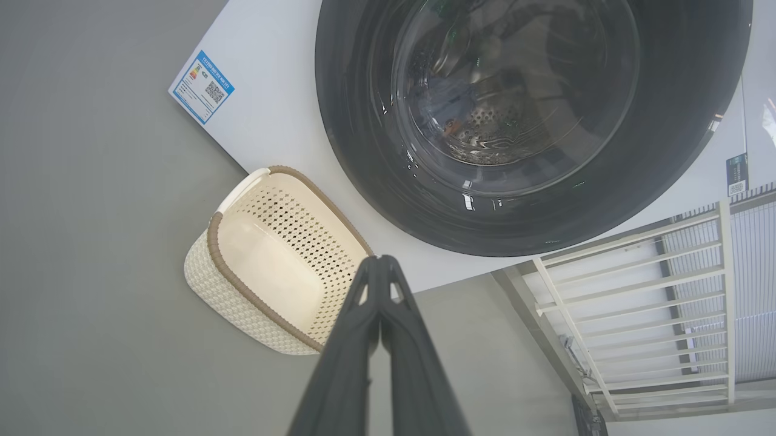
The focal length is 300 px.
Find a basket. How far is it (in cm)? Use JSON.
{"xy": [279, 252], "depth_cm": 55.9}
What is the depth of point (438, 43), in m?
0.38
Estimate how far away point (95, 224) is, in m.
0.35
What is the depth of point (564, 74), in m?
0.35
